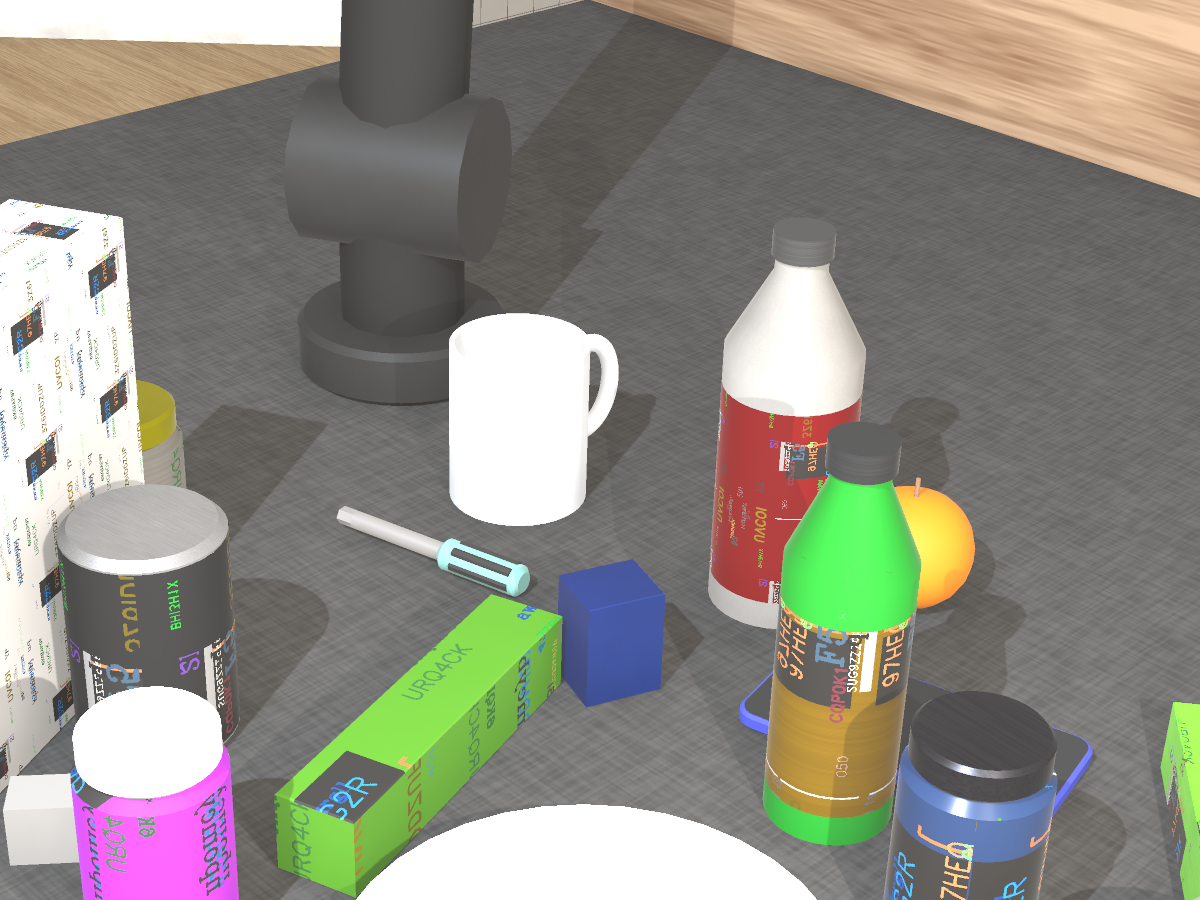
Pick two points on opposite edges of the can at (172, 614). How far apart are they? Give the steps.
True size ≈ 7.2 cm
Endpoints: (65, 621), (233, 611)
Size in the image = sqrt((233 - 65)^2 + (621 - 611)^2) = 168 px
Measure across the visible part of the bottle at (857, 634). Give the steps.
True size ≈ 5.6 cm
Endpoints: (777, 625), (912, 641)
Size in the image = sqrt((912 - 777)^2 + (641 - 625)^2) = 136 px
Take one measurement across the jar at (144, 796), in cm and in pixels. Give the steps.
True size ≈ 5.8 cm
Endpoints: (73, 801), (231, 790)
Size in the image = sqrt((231 - 73)^2 + (801 - 790)^2) = 158 px
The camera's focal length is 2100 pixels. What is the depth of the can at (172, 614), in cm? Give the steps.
Depth = focal length * true size / size in the image = 2100 * 7.2 / 168 = 90.0 cm
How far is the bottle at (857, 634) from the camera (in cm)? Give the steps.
Depth = focal length * true size / size in the image = 2100 * 5.6 / 136 = 86.5 cm
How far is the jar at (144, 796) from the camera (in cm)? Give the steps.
Depth = focal length * true size / size in the image = 2100 * 5.8 / 158 = 77.1 cm
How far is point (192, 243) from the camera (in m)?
1.471
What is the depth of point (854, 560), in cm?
84.8
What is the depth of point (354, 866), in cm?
86.2
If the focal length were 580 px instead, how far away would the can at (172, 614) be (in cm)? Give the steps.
Depth = focal length * true size / size in the image = 580 * 7.2 / 168 = 24.9 cm
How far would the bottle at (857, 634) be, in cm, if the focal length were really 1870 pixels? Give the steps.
Depth = focal length * true size / size in the image = 1870 * 5.6 / 136 = 77.0 cm
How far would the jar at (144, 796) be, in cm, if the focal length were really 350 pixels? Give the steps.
Depth = focal length * true size / size in the image = 350 * 5.8 / 158 = 12.8 cm
